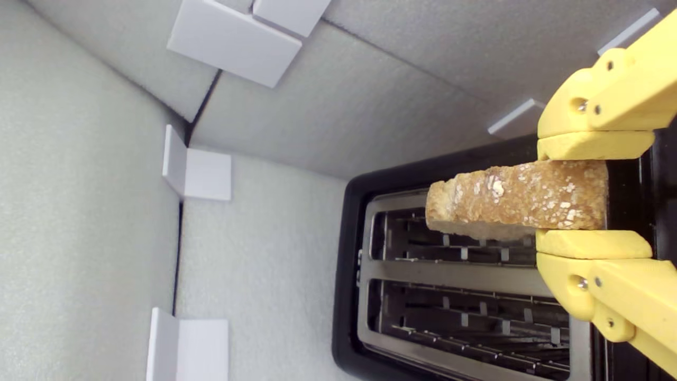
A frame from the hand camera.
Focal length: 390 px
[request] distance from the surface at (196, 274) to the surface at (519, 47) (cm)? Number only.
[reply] 50.6
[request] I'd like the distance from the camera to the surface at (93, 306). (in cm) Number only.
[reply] 34.9
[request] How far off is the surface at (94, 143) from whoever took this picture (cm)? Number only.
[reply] 40.7
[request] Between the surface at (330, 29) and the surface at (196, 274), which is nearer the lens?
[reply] surface at (330, 29)
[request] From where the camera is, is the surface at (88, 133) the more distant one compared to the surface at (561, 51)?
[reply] no
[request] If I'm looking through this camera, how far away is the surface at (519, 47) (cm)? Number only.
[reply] 49.4
